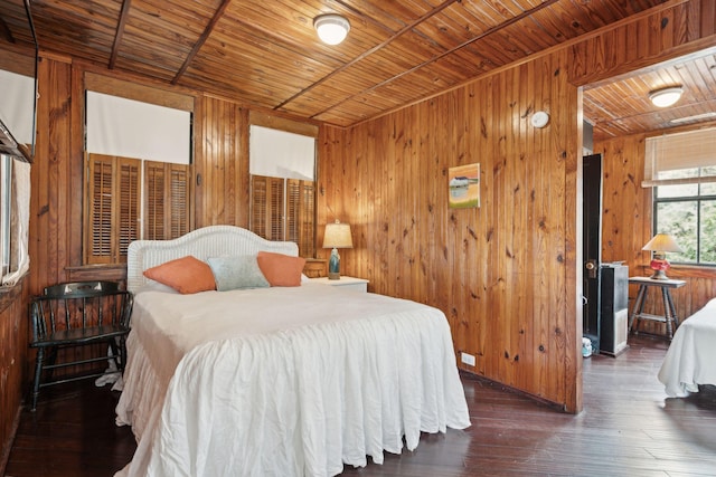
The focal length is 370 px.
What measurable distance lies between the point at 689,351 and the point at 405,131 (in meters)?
3.12

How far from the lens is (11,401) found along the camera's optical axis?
2.09 metres

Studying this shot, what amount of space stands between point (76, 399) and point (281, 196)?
257 centimetres

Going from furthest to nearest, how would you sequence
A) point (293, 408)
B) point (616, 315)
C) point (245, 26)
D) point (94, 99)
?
point (616, 315) → point (94, 99) → point (245, 26) → point (293, 408)

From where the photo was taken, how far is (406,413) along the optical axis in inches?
83.7

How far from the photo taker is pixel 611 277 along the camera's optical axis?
3.99m

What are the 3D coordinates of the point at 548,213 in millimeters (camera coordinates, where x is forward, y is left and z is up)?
(2762, -1427, 184)

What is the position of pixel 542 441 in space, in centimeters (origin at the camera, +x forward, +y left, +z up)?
(225, -112, -124)

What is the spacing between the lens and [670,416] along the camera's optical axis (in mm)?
2604

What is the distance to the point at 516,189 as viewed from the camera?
2.97 meters

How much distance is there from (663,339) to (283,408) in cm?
507

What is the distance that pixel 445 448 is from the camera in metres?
2.14

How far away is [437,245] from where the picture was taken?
11.9 feet

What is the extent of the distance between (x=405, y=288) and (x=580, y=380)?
1.79 m

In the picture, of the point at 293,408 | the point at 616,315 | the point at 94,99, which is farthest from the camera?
the point at 616,315

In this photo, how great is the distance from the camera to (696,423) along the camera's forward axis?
2494mm

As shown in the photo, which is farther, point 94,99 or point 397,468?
point 94,99

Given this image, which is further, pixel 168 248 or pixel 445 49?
pixel 168 248

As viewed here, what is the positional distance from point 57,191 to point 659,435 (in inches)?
186

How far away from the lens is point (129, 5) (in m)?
2.28

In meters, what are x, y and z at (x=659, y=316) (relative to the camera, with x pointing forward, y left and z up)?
(4.71, -3.85, -1.00)

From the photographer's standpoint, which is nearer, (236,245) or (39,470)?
(39,470)

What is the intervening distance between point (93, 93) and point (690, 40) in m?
4.30
